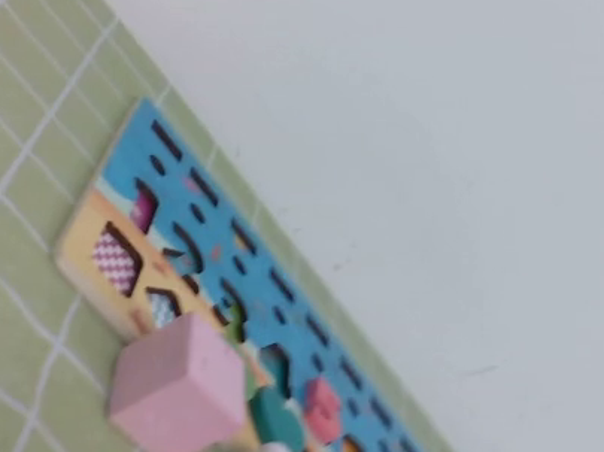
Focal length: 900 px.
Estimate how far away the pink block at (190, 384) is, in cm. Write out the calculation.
Real size ~ 5.3 cm
Edges: (117, 424), (240, 358)
Size in pixels = sqrt((240 - 117)**2 + (424 - 358)**2) = 140 px
Distance = focal length * real size / size in pixels = 900 * 5.3 / 140 = 34.1 cm
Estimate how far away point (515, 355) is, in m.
0.711
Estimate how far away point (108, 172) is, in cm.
41.3
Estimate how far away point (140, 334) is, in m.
0.363
